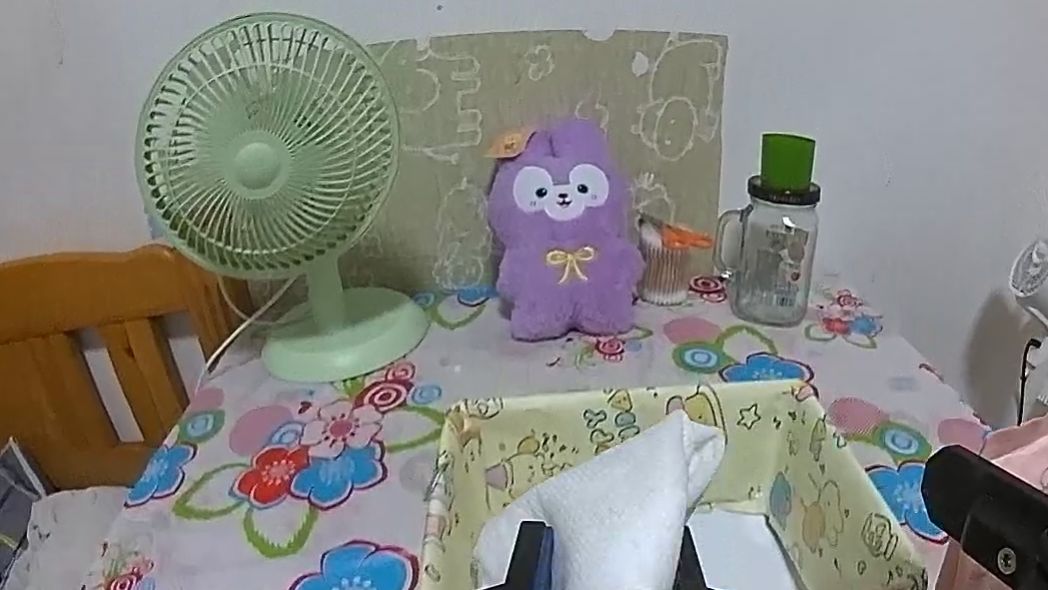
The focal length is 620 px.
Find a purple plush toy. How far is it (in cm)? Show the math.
Pixel: (561, 203)
Endpoints: (497, 238), (626, 221)
Size in the image = sqrt((626 - 497)**2 + (238 - 221)**2) = 130 px
True size ~ 12.4 cm
Distance = focal length * true size / size in the image = 620 * 12.4 / 130 = 59.1 cm
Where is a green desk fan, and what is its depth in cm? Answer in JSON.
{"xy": [266, 167], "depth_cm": 37.5}
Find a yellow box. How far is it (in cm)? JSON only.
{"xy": [789, 470], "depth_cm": 33.2}
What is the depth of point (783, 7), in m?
0.56
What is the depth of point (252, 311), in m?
0.64
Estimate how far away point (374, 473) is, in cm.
41.5
